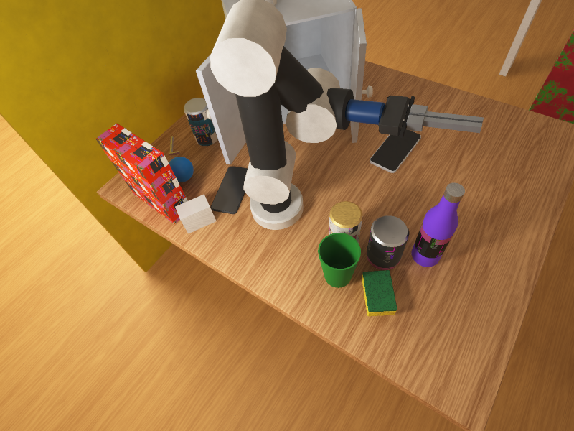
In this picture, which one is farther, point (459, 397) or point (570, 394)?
point (570, 394)

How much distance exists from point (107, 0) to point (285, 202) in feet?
2.470

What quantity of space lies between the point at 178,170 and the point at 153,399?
3.006 ft

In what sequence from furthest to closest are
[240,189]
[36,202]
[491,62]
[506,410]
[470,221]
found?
[491,62] → [36,202] → [506,410] → [240,189] → [470,221]

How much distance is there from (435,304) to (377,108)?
15.96 inches

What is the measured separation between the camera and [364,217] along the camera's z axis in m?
0.892

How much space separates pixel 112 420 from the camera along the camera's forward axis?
134.7 centimetres

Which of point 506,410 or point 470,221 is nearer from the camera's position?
point 470,221

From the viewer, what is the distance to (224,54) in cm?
52.9

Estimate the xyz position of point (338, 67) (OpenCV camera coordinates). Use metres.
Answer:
(0.150, -0.433, 1.101)

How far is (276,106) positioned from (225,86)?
0.333 ft

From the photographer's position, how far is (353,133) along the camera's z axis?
998mm

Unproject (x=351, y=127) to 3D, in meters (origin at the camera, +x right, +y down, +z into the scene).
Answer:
(0.178, -0.244, 1.045)

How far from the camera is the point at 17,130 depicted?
38.36 inches

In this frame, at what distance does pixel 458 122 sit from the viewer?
2.090ft

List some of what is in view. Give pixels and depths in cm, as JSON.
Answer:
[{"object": "phone", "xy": [394, 151], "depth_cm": 98.8}, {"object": "block", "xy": [195, 213], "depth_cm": 86.6}, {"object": "ball", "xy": [181, 168], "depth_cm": 95.2}]

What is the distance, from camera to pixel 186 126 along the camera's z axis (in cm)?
112.4

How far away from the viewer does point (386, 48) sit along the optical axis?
2.443 metres
